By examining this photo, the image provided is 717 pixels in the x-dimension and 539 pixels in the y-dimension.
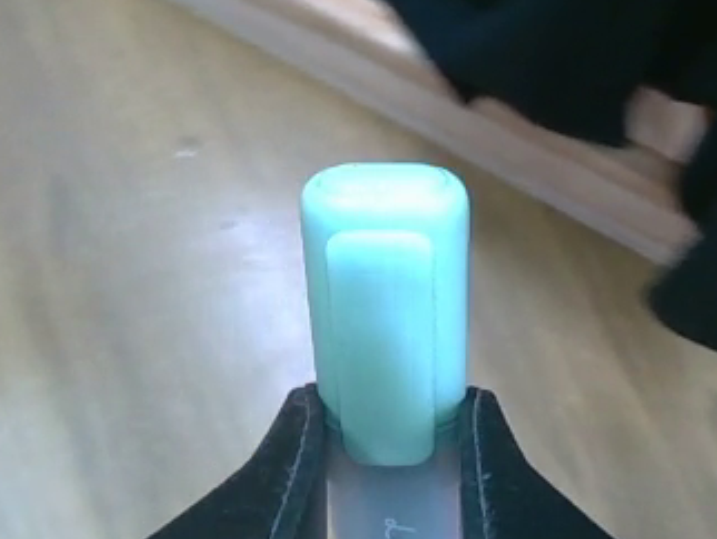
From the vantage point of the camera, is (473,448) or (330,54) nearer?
(473,448)

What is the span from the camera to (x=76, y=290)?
36.3cm

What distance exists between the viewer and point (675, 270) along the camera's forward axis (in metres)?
0.240

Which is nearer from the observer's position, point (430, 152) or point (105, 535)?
point (105, 535)

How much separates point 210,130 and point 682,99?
0.206 m

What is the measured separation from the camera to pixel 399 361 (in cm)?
12.8

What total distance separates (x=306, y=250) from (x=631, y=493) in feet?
0.851

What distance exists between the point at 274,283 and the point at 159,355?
0.054 metres

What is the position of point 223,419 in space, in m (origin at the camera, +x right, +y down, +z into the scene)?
(-0.052, 0.059, 0.346)

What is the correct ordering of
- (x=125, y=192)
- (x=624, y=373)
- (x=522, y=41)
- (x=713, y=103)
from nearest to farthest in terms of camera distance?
(x=713, y=103) → (x=522, y=41) → (x=624, y=373) → (x=125, y=192)

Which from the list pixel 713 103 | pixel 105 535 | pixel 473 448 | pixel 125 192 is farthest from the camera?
pixel 125 192

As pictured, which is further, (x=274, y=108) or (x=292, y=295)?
(x=274, y=108)

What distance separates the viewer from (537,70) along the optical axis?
0.917 feet

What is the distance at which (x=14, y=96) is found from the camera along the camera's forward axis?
39.3 cm

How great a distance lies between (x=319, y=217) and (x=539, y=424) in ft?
0.820

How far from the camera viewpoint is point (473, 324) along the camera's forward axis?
36.2 cm

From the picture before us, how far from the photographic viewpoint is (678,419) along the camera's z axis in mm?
349

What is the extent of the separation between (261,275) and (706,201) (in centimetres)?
18.3

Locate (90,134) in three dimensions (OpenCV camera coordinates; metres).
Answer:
(-0.114, -0.057, 0.387)

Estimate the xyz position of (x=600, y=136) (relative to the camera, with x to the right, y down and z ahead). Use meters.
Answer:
(0.089, -0.049, 0.318)

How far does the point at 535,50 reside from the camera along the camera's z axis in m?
0.273

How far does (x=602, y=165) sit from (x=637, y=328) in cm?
7.5

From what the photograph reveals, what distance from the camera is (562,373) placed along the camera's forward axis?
1.165 ft
